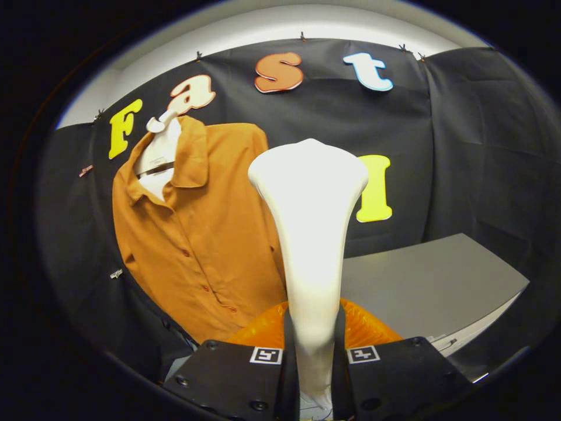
Q1. distance camera the surface at (283, 351)
[centimeters] Return JSON.
A1. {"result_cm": 6.5}

Q2. Give the depth of the white steamer relative to the camera. [centimeters] Return JSON.
A2. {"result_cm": 10.8}

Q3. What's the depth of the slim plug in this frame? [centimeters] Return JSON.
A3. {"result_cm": null}

